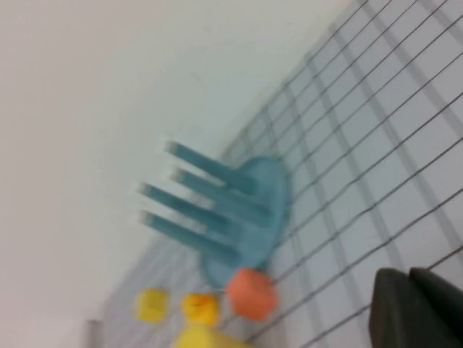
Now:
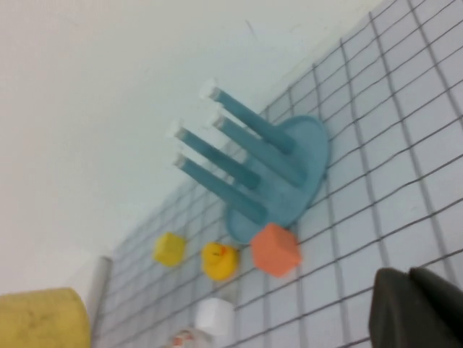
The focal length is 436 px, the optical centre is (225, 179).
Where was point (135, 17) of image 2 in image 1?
[86, 85]
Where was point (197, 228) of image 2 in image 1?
[176, 279]
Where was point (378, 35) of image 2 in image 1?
[318, 72]
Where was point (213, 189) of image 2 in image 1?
[183, 241]
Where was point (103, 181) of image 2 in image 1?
[77, 245]
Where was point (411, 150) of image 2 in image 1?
[360, 180]
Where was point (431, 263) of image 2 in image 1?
hidden
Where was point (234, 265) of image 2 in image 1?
[215, 314]
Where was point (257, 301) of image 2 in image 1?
out of view
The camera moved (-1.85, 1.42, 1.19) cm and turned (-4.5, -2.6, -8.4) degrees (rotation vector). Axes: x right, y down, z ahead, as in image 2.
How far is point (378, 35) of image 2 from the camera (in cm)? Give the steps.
In image 1: (318, 72)
Lens distortion: small
Corrected for the turn = (318, 72) rotated by (4.5, 2.6, 8.4) degrees = (359, 50)
Shift in x = 359 − 378 = -19 px
Pixels from centre = 359 − 225 = 134 px
Depth = (focal length × move right − pixels from centre × move ahead) ÷ shift = (436 × (-1.85) − 134 × 1.19) ÷ (-19) = (-806.6 − 159.46) ÷ (-19) = -966.06 ÷ (-19) = 50.8 cm
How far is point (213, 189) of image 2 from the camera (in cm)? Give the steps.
In image 1: (183, 241)
Lens distortion: small
Corrected for the turn = (183, 241) rotated by (4.5, 2.6, 8.4) degrees = (197, 201)
Shift in x = 197 − 213 = -16 px
Pixels from centre = 197 − 225 = -28 px
Depth = (focal length × move right − pixels from centre × move ahead) ÷ shift = (436 × (-1.85) − (-28) × 1.19) ÷ (-16) = (-806.6 − (-33.32)) ÷ (-16) = -773.28 ÷ (-16) = 48.3 cm
